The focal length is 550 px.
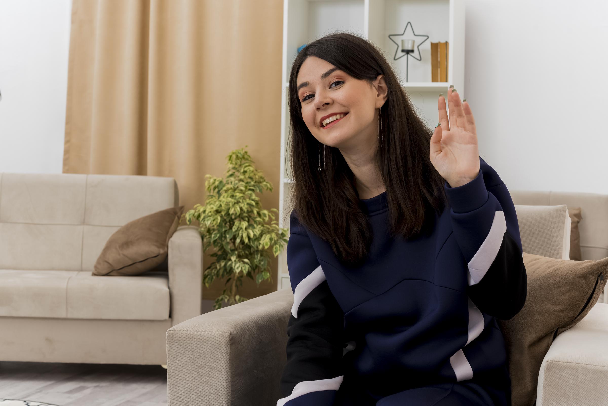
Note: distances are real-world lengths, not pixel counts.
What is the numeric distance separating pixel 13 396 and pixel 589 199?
110 inches

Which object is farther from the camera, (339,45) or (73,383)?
(73,383)

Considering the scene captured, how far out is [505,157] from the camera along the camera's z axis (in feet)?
10.7

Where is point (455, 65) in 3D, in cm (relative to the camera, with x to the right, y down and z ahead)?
(83, -75, 300)

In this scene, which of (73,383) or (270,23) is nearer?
(73,383)

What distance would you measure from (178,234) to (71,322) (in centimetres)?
62

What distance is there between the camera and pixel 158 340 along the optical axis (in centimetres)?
247

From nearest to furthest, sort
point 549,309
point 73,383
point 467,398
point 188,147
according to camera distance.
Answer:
point 467,398, point 549,309, point 73,383, point 188,147

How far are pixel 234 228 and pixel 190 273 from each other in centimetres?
57

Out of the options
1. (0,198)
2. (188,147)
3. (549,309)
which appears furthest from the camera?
(188,147)

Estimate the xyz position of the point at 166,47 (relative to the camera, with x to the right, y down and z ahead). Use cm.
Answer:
(-91, -103, 362)

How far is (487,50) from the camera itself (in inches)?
129

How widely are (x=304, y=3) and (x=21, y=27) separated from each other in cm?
198

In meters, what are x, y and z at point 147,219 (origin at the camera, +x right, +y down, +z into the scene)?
(-0.79, 0.08, 2.76)

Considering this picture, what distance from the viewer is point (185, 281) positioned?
2.51 meters

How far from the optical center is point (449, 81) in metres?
2.96

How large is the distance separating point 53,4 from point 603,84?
11.6 feet

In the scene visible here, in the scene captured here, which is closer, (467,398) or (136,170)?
(467,398)

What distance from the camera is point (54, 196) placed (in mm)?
3033

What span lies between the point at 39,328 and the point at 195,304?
2.32 feet

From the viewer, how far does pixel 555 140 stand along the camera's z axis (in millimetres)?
3170

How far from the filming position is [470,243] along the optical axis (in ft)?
3.11

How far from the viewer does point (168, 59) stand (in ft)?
11.9
